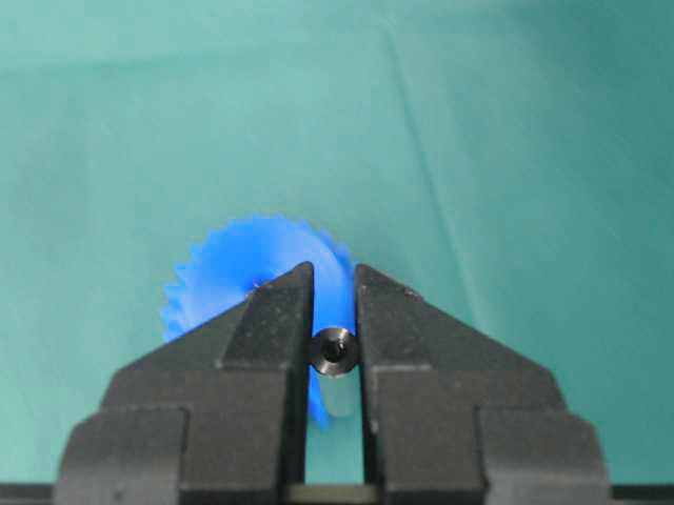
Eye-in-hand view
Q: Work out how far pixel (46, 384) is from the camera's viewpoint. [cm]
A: 27.5 cm
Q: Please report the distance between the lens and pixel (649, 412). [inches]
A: 10.8 in
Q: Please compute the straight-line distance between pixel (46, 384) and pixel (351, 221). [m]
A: 0.146 m
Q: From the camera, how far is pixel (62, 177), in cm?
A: 32.2 cm
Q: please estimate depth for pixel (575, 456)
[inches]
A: 3.1 in
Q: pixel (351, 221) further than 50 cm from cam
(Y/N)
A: N
